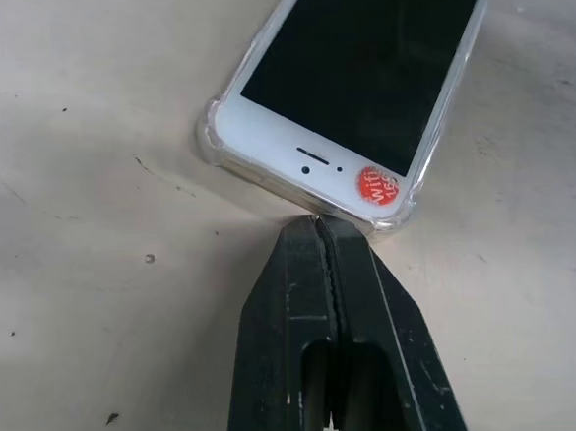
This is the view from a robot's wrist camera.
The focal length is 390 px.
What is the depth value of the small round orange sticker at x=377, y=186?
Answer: 10.2cm
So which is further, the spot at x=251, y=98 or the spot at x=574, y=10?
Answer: the spot at x=574, y=10
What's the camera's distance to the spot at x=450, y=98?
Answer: 11.5cm
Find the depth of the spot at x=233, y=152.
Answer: 10.0cm
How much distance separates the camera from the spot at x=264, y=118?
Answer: 10.4cm
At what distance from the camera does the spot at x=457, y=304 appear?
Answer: 10.2cm
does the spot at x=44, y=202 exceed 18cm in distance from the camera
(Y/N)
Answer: N
